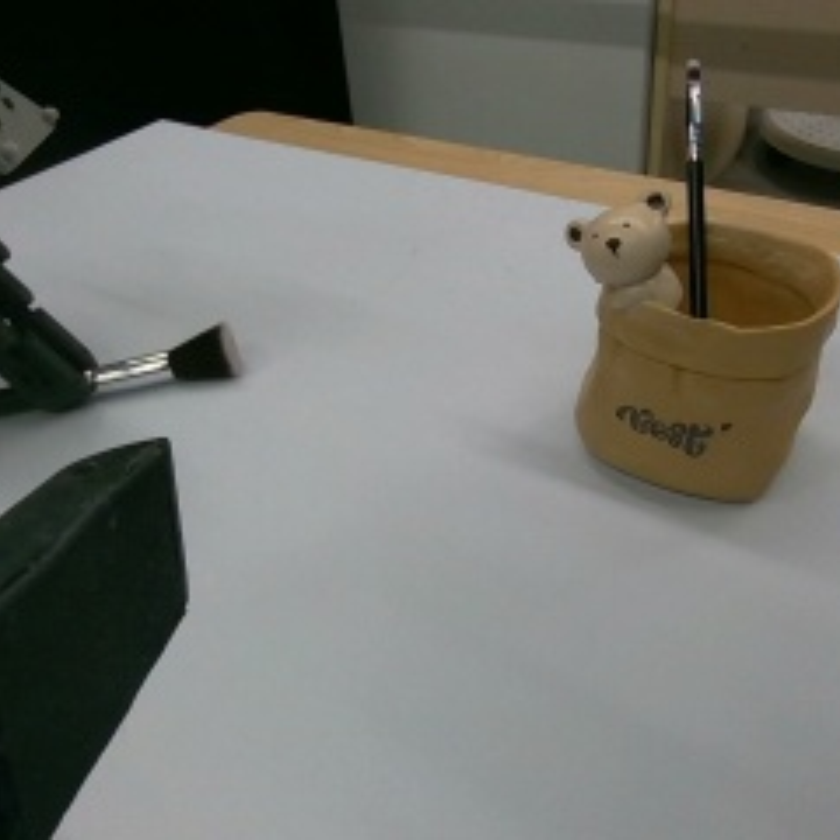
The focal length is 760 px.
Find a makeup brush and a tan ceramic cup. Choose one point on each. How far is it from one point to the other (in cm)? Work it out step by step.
Makeup brush: at (204, 358), depth ~ 35.3 cm
Tan ceramic cup: at (698, 383), depth ~ 24.2 cm
Difference across the image ~ 19.4 cm
Depth difference = 35.3 - 24.2 = 11.1 cm
Straight-line distance = sqrt(difference across the image**2 + depth difference**2) = sqrt(19.4**2 + 11.1**2) = 22.4 cm
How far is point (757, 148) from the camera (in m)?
1.981
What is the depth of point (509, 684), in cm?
22.7
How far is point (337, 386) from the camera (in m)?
0.349
